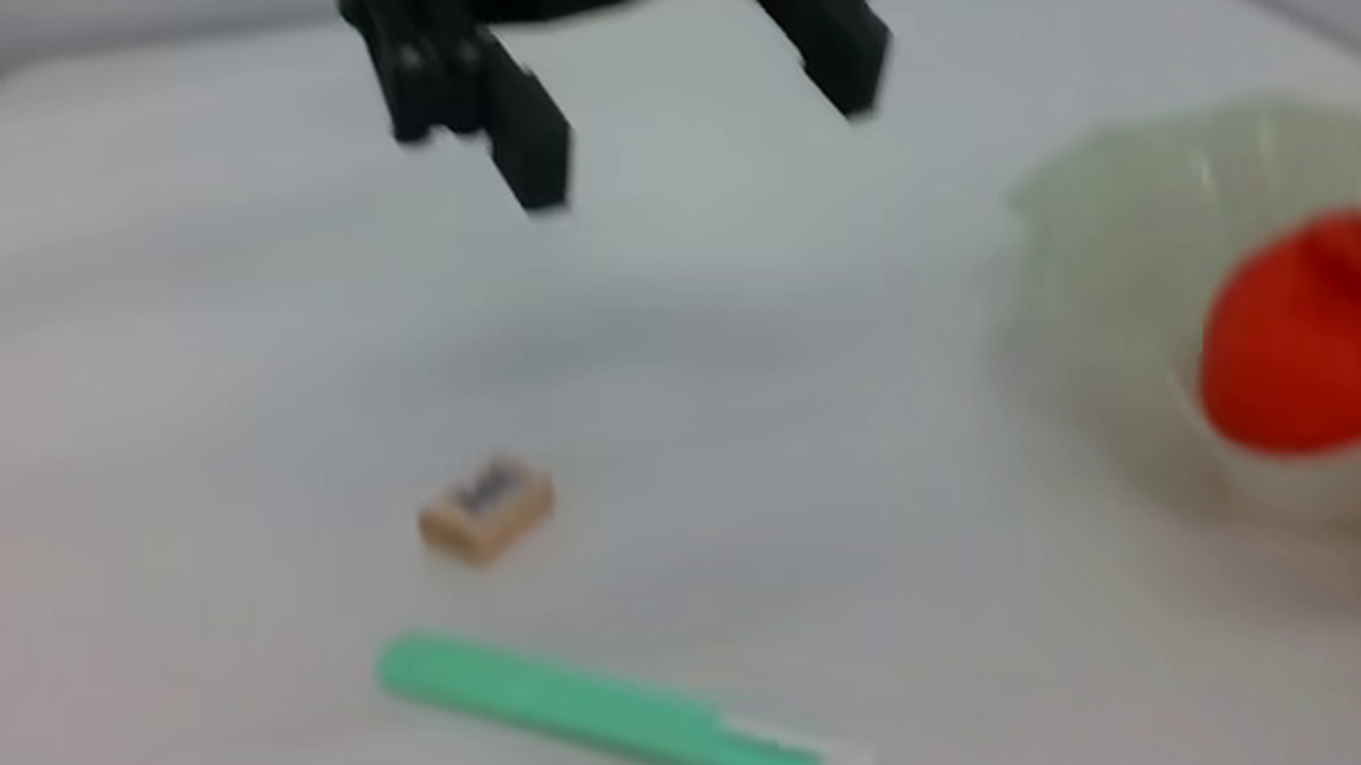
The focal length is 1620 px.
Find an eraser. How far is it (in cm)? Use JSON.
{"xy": [473, 524], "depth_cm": 43.7}
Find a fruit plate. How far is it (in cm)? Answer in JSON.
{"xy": [1142, 216], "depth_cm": 52.9}
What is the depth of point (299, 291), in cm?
58.5
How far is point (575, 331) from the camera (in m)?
0.552
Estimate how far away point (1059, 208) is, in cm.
50.4
